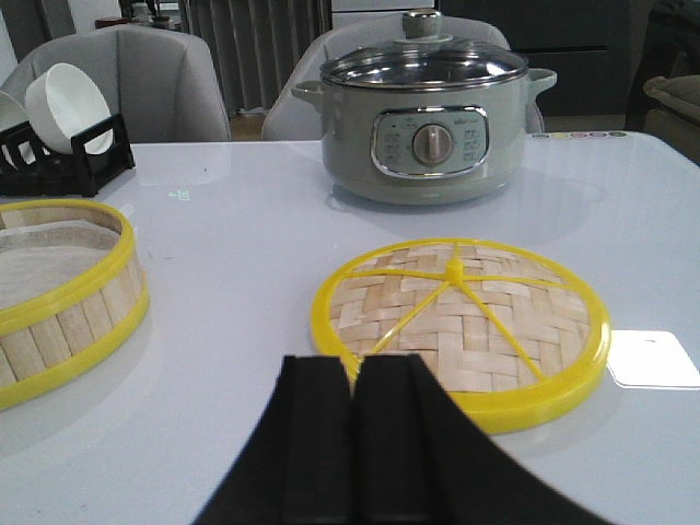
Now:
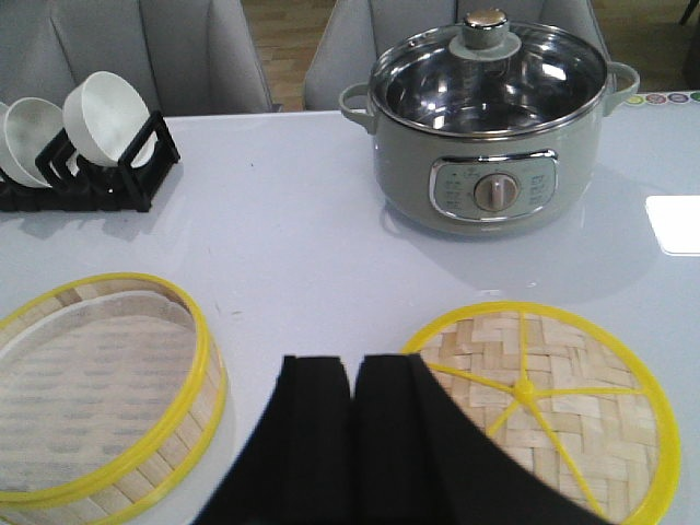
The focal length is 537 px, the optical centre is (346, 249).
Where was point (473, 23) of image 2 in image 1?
[411, 14]
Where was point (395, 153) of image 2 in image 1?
[339, 119]
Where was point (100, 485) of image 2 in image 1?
out of view
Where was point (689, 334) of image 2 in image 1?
[619, 267]
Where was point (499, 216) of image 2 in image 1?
[436, 171]
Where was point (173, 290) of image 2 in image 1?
[106, 211]
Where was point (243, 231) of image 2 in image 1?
[188, 209]
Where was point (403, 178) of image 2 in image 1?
[346, 144]
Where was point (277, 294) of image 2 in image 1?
[214, 247]
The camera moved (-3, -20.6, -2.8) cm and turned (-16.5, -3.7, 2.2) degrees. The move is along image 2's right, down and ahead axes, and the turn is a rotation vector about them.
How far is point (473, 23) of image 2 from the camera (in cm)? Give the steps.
In image 1: (411, 14)
Lens distortion: small
Without the rotation = (411, 14) rotated by (16.5, 3.7, -2.2) degrees = (449, -212)
Disparity in y = -212 - 23 = -235 px
Pixels from centre = -212 - 249 = -461 px
Depth = (focal length * move down - pixels from centre * move ahead) / disparity = (537 * (-20.6) - (-461) * (-2.8)) / (-235) = (-11062.2 - 1290.8) / (-235) = -12353 / (-235) = 52.6 cm
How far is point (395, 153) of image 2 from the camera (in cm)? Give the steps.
In image 1: (339, 119)
Lens distortion: small
Without the rotation = (339, 119) rotated by (16.5, 3.7, -2.2) degrees = (366, -63)
Disparity in y = -63 - 153 = -216 px
Pixels from centre = -63 - 249 = -312 px
Depth = (focal length * move down - pixels from centre * move ahead) / disparity = (537 * (-20.6) - (-312) * (-2.8)) / (-216) = (-11062.2 - 873.6) / (-216) = -11935.8 / (-216) = 55.3 cm
